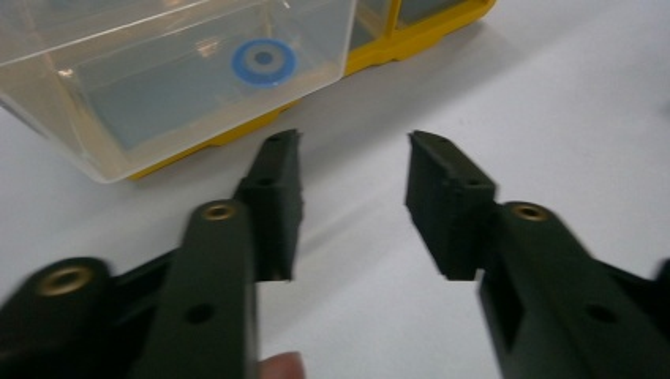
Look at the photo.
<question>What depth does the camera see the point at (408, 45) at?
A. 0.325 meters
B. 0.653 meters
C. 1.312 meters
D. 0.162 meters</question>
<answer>A</answer>
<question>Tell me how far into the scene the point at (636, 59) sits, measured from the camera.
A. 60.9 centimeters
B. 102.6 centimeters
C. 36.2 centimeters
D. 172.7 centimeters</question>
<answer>C</answer>
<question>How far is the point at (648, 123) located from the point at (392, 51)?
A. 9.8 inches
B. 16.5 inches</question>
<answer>A</answer>
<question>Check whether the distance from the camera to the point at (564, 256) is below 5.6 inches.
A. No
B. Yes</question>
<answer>B</answer>
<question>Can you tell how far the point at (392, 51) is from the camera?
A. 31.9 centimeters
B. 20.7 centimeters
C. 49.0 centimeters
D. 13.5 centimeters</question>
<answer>A</answer>
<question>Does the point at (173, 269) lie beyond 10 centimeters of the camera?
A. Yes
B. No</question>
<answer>B</answer>
